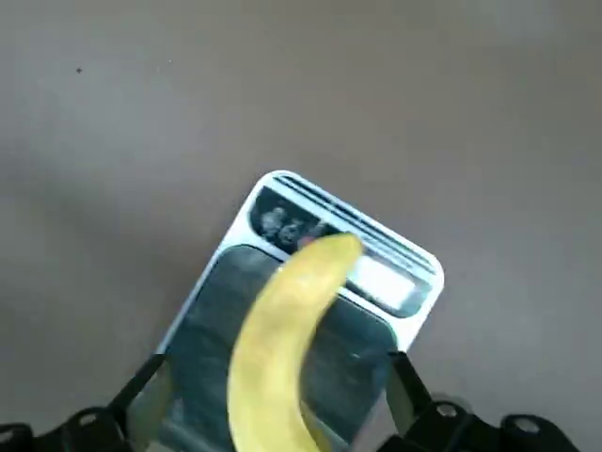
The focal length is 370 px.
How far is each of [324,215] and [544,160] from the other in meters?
0.180

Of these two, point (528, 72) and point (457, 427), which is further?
point (528, 72)

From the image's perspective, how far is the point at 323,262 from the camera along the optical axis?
8.65 inches

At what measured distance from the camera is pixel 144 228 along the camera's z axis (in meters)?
0.264

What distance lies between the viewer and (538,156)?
282 mm

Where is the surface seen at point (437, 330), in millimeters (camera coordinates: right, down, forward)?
(101, 76, 271)

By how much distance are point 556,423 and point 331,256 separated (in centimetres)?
21.6

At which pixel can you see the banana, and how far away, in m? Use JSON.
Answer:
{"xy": [282, 348], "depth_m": 0.213}

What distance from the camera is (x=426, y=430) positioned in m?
0.088

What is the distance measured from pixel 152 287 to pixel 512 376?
0.899 ft

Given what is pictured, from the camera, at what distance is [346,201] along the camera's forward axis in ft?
0.872

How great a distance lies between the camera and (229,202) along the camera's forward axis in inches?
10.48

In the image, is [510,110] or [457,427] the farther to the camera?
[510,110]

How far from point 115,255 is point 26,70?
0.514 ft

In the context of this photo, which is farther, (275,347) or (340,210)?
(340,210)

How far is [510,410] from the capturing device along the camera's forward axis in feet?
0.870

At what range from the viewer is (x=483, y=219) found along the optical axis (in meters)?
0.278

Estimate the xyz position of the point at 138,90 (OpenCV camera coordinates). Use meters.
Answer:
(-0.122, -0.102, 0.271)
